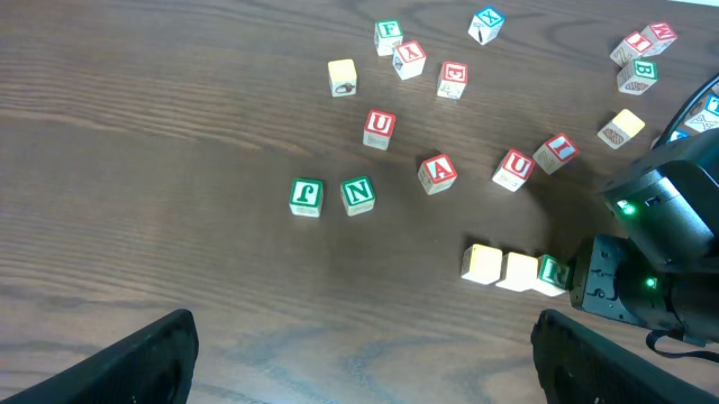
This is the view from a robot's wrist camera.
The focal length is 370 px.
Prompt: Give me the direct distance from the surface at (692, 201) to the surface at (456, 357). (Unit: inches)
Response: 9.2

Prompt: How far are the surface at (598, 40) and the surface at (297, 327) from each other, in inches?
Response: 21.9

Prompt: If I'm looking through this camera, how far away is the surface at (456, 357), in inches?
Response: 13.8

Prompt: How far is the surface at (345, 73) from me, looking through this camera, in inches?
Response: 17.1

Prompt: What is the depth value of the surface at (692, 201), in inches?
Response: 7.6

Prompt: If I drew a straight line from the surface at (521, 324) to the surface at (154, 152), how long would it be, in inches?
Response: 17.4

